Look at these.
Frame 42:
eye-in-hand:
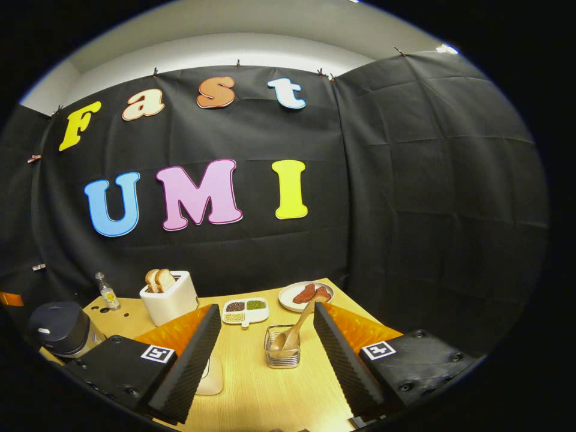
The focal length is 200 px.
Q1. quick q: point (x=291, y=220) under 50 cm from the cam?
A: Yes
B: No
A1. B

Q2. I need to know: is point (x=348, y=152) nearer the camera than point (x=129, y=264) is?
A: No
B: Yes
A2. A

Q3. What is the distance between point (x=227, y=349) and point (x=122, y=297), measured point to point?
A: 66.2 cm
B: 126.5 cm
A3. A

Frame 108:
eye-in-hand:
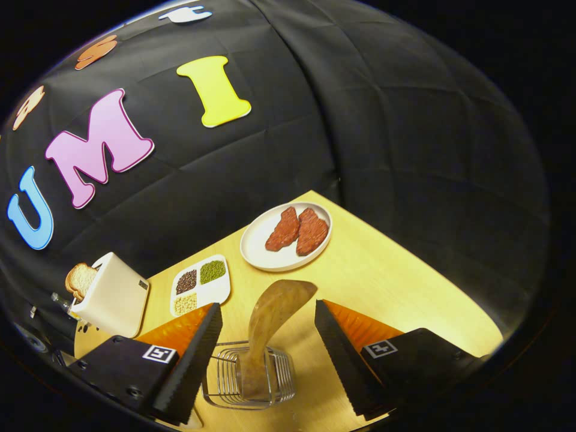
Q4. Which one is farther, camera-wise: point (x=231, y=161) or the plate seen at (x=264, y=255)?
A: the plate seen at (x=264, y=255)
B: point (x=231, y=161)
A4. B

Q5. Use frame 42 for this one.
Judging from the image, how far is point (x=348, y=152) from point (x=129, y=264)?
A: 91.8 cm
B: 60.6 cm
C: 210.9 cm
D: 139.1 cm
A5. D

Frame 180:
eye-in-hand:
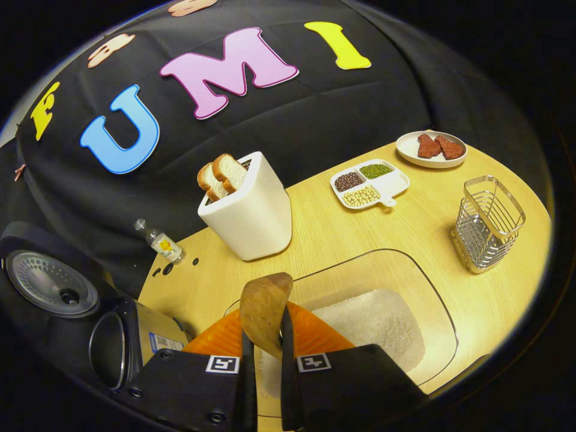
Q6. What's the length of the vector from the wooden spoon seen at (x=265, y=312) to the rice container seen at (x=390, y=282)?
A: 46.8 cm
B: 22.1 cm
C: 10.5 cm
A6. B

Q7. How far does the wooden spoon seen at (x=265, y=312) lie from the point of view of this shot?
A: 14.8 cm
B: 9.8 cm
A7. B

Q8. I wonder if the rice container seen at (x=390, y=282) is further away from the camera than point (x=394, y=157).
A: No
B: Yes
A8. A

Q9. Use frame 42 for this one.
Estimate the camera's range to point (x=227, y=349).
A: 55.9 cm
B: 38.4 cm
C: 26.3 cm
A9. B

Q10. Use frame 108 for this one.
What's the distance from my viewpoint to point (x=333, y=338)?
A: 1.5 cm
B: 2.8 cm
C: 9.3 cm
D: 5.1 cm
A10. C

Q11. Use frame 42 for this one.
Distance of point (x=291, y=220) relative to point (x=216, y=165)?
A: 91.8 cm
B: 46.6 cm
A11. B

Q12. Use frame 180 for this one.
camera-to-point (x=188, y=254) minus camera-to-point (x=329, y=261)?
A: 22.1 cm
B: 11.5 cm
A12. A

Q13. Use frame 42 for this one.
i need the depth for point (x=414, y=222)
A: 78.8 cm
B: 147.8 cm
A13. A

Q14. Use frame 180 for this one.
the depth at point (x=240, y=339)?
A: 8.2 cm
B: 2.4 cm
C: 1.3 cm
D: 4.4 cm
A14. A

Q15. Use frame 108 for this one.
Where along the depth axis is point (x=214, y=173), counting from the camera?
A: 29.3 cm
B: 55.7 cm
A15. B

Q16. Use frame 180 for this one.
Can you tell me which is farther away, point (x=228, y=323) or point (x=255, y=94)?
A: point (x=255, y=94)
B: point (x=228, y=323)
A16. A

